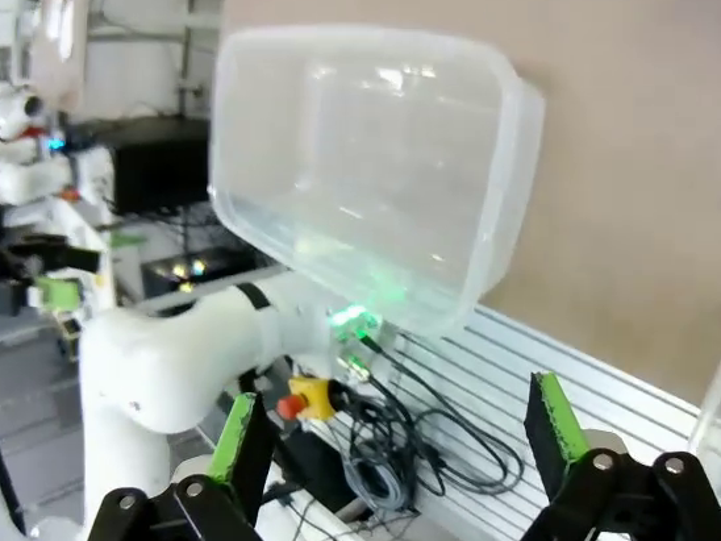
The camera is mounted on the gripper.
Say how far the surface at (53,55) is from the surface at (683,225). Reply in plain English.
Roughly 1.839 meters.

How far into the scene is the surface at (45,491), counting from the camera? Reply in plain English.
Estimated at 2.718 meters.

please estimate depth for the surface at (44,256)
Reply in plain English.
Somewhere near 0.383 meters.

Tell me the distance from the camera to the surface at (562,536). Reply in plain English.
Maybe 0.072 meters.

Check: the surface at (53,55) nearer than 2 meters to camera? Return a boolean.
true

nearer the camera? the surface at (363,204) or the surface at (546,253)
Reply in plain English.
It looks like the surface at (546,253) is nearer.

How far does the camera sit from the surface at (683,225)? Reply in plain English.
Approximately 0.278 meters.

How far is the surface at (45,491) to the surface at (44,256)? Reply in plain English.
Looks like 3.505 meters.

